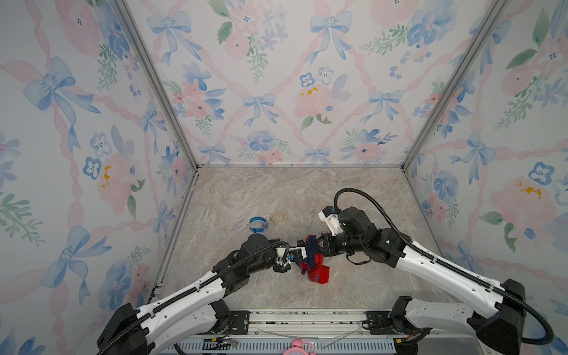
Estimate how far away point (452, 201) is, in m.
0.927
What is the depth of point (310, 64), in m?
0.872
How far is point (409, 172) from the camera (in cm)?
125.1
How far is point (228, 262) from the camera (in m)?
0.602
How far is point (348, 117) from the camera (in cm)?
104.7
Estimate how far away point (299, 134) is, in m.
1.120
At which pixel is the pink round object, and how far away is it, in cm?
(302, 344), 72.3 cm
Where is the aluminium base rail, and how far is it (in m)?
(269, 324), 0.767 m
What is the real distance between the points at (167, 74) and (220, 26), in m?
0.295
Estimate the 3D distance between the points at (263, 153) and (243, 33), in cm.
55.5
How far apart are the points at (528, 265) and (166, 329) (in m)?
0.956
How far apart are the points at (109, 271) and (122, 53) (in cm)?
70.2
